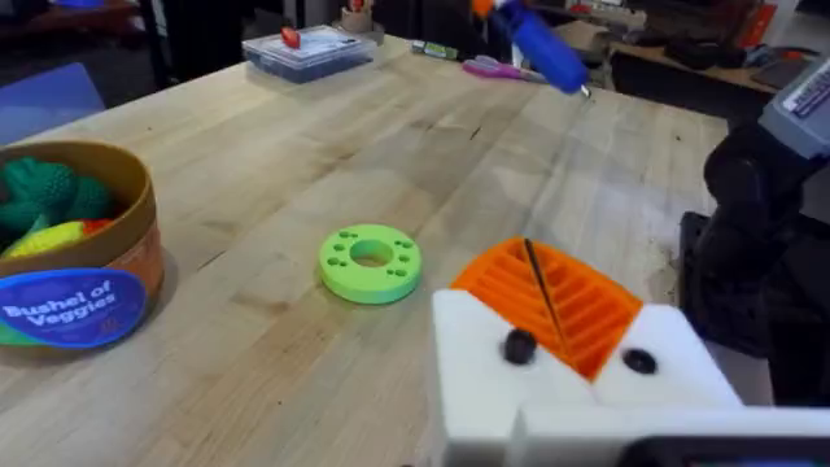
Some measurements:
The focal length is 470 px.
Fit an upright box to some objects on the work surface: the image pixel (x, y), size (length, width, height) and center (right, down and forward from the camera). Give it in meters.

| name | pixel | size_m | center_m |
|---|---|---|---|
| green plastic ring | [359, 263] | [0.085, 0.081, 0.022] | [-0.039, 0.028, 0.409] |

